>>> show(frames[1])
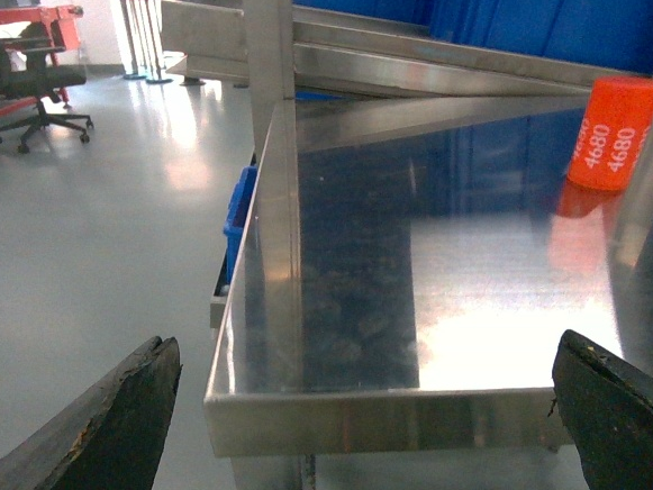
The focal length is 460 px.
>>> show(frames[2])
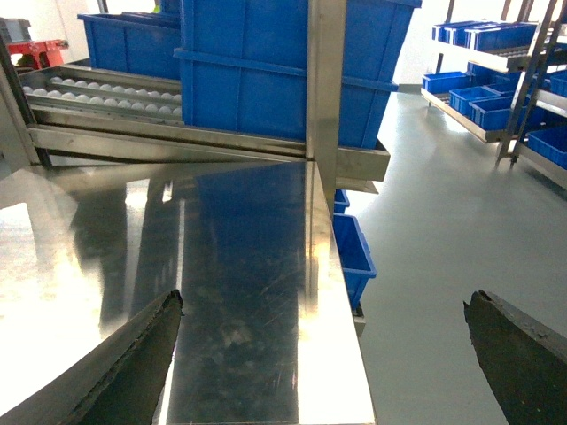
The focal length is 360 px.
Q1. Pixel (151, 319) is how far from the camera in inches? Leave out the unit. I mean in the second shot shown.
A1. 3.3

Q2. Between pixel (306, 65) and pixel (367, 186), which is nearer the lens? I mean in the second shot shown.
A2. pixel (306, 65)

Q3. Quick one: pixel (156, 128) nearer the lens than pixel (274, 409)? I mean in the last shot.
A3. No.

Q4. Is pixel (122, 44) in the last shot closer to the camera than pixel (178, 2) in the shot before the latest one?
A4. No.

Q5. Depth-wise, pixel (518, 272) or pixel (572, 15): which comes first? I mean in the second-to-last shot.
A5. pixel (518, 272)

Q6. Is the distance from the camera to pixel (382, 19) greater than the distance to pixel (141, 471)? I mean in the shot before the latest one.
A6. Yes.

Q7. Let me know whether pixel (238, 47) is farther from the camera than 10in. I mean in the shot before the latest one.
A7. Yes.

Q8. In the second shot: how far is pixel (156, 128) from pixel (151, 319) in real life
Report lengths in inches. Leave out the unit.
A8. 30.1

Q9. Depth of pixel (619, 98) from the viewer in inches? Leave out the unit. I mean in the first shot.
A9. 13.6

